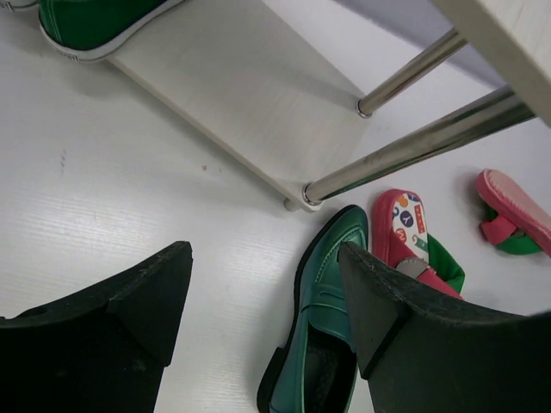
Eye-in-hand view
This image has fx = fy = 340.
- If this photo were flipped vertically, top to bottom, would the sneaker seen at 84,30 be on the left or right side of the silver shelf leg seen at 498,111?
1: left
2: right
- 1
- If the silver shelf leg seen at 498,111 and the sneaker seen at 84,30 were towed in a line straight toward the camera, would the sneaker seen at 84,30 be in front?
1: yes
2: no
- 2
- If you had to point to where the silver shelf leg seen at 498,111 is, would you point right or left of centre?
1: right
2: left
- 1
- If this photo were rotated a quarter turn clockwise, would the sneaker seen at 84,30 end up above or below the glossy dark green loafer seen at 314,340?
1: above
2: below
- 1
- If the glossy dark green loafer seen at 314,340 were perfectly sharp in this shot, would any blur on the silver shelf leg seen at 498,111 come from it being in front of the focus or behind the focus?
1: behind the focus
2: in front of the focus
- 2
